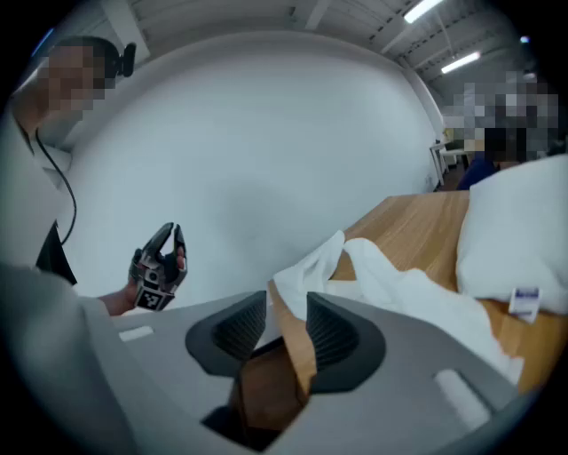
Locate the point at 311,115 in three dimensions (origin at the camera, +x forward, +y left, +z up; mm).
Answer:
(851, -200, 861)

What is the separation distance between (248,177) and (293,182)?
28.8cm

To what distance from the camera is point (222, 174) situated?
2.403 feet

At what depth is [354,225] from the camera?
0.625 meters

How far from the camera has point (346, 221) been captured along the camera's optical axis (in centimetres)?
99.8

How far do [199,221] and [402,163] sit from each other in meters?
2.104

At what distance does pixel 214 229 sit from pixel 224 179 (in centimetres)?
31.2

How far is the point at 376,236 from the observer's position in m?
0.446

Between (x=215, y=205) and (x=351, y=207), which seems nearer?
(x=215, y=205)

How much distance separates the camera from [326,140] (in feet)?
2.953

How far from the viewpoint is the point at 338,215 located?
972 millimetres

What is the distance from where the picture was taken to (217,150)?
708 mm

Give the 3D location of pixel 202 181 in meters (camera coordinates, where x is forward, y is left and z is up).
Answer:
(0.705, 0.494, 0.272)

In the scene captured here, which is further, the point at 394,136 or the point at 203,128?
the point at 394,136

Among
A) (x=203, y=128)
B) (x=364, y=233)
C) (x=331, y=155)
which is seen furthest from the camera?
(x=331, y=155)

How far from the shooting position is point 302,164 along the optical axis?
864 millimetres

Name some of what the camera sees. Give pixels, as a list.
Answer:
- cloth [390,283]

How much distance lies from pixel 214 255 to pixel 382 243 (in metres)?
0.863
